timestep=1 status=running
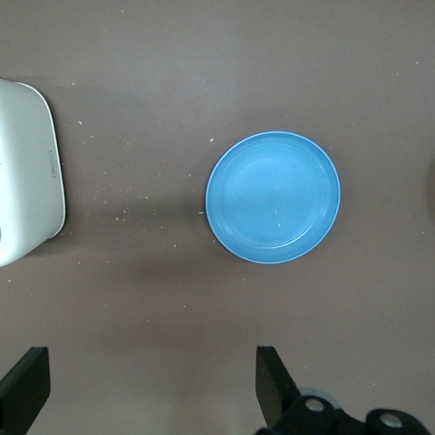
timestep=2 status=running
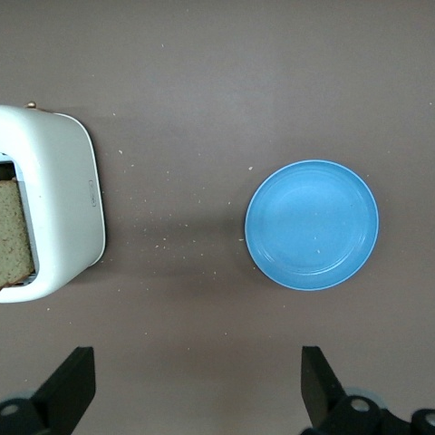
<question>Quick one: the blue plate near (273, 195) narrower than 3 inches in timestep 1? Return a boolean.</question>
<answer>false</answer>
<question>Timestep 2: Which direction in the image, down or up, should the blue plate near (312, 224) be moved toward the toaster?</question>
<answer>up</answer>
